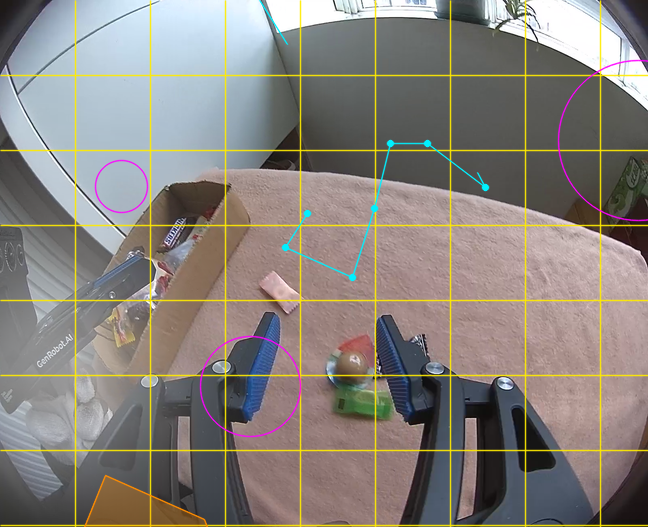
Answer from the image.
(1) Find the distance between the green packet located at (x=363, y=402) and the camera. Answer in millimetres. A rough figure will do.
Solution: ~171 mm
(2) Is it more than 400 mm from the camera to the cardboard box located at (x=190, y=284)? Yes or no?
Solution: no
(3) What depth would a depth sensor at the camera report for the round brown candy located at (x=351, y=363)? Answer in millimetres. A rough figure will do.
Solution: ~183 mm
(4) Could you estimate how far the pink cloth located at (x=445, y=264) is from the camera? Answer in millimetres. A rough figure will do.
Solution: ~227 mm
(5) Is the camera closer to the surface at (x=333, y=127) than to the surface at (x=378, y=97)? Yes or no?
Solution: no
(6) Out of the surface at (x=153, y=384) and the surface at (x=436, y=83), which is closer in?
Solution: the surface at (x=153, y=384)
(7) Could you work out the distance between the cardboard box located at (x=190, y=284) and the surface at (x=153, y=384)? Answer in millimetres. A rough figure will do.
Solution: ~195 mm
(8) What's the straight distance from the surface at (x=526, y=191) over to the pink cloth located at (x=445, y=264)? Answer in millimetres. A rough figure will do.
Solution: ~658 mm
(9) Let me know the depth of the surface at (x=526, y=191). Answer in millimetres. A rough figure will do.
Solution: ~577 mm
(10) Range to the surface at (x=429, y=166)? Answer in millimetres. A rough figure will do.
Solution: ~695 mm
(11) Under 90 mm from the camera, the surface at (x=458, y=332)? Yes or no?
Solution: no
